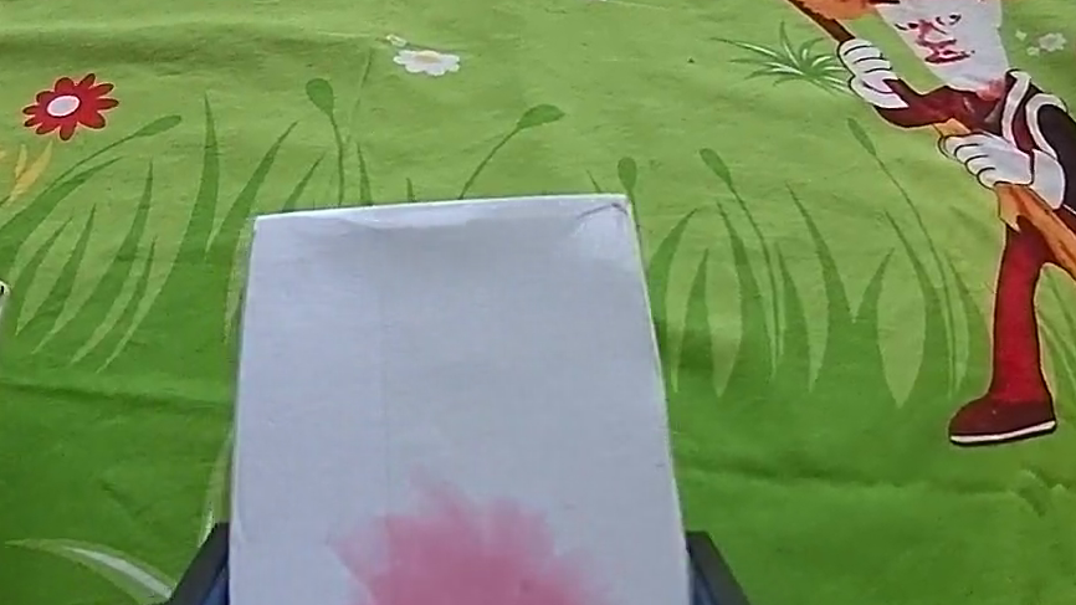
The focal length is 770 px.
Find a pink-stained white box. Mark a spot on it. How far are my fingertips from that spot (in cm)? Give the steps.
Where the fingertips would meet: at (470, 547), depth ≈ 12.9 cm
Pink-stained white box: at (454, 472), depth ≈ 10.8 cm
Ahead = object depth - fingertip depth = 10.8 - 12.9 = -2.1 cm
Right of the fingertips ≈ -0.3 cm
Down from the fingertips ≈ -1.7 cm
Total distance = √(ahead² + right² + down²) = √((-2.1)² + (-0.3)² + (-1.7)²) = 2.7 cm
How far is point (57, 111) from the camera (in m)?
0.234
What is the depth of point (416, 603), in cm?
10.1
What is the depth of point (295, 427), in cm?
11.2
